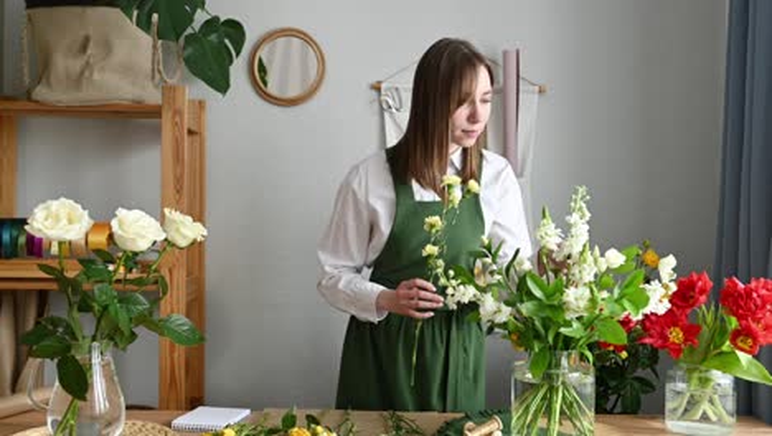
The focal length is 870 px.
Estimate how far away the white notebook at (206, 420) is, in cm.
171.5
